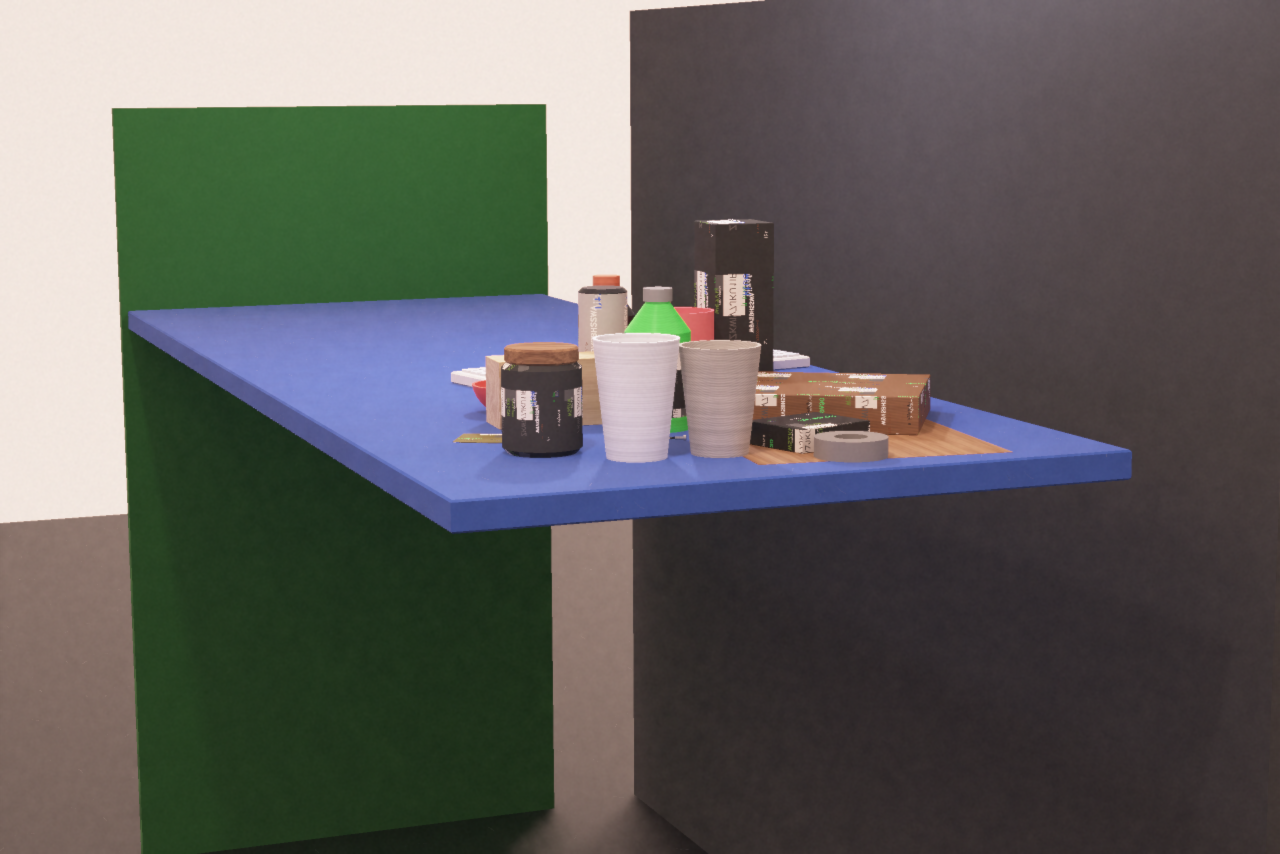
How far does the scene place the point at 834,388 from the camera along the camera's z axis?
236.6cm

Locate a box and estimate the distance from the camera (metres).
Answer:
(800, 430), 2.193 metres

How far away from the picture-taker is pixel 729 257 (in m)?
2.506

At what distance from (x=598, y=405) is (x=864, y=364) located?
2.614ft

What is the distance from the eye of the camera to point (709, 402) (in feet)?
7.095

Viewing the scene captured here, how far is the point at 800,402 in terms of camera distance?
2321 mm

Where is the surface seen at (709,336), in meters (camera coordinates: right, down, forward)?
(0.075, -0.097, 2.472)

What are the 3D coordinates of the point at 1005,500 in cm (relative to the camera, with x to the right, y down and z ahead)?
(44.1, 8.9, 277.0)

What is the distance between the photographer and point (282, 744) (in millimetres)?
3768

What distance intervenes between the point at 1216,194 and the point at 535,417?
2.433 ft

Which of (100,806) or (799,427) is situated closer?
(799,427)

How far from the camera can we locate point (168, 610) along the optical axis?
3.668 m

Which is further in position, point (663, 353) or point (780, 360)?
point (780, 360)

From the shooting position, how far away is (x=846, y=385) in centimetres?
238.8

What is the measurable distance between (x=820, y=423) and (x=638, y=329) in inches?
8.73

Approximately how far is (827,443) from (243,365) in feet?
3.308

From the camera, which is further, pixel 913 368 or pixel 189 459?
pixel 189 459

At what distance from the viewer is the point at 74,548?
6174 millimetres
